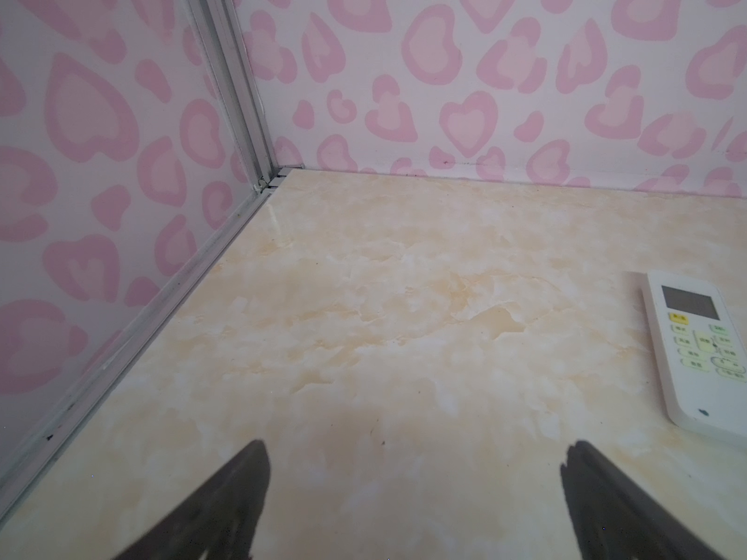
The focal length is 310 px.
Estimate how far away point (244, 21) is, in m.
0.368
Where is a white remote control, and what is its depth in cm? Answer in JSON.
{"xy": [715, 399], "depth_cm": 19.4}
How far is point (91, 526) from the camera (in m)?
0.162
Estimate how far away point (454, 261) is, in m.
0.305
